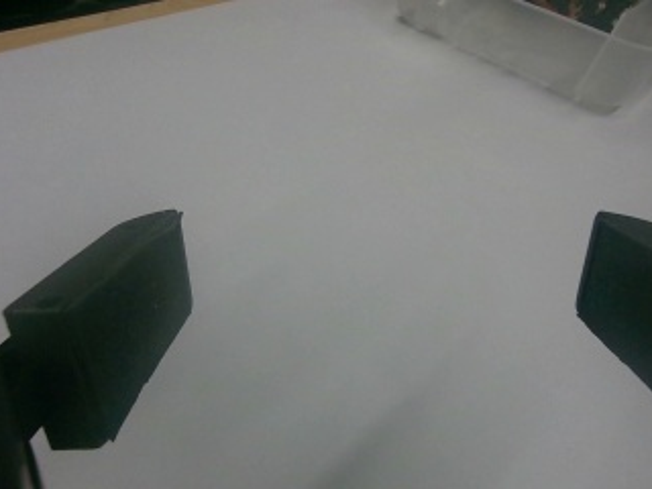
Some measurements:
| z offset point x=292, y=45 from point x=137, y=237 | 27.9 centimetres. |
| point x=249, y=72 depth value | 32.4 centimetres. |
| 3D dist point x=137, y=237 to point x=176, y=296 | 1.4 centimetres. |
| point x=267, y=306 range from camera | 19.2 centimetres. |
| point x=176, y=296 camera depth | 8.5 centimetres. |
